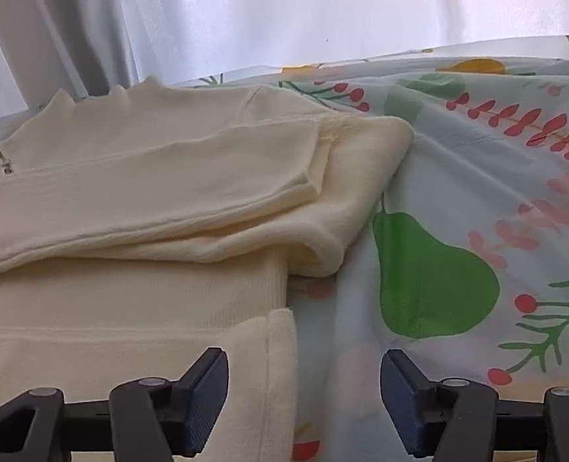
Is pixel 39,314 or pixel 64,172 the nearer one? Tell me briefly.

That would be pixel 39,314.

Which is at less depth: pixel 513,339 or pixel 100,311? Tell me briefly.

Pixel 513,339 is nearer the lens.

Work out how far pixel 283,236 is from the camera's viewpoint. Tell me briefly.

About 9.0 in from the camera.

What's the distance from my viewpoint to pixel 225,223? Tell me briefly.

The depth is 9.9 in.

Depth of pixel 345,258 from the viewer? Tell me briefly.

It's about 9.4 in away.

